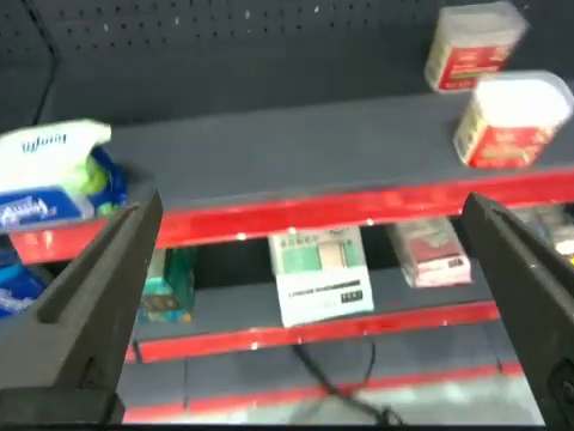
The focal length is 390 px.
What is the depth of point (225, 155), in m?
0.44
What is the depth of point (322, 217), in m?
0.42
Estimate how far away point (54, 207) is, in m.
0.36
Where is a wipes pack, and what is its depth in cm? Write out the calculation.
Position in the image: (29, 177)
Opposite edges: (4, 134), (19, 226)
Apparent size = √((19 - 4)² + (226 - 134)²) = 93 px
True size ≈ 8.6 cm
Distance = focal length × true size / apparent size = 390 × 8.6 / 93 = 36.1 cm
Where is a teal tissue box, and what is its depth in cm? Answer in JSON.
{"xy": [168, 303], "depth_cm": 65.7}
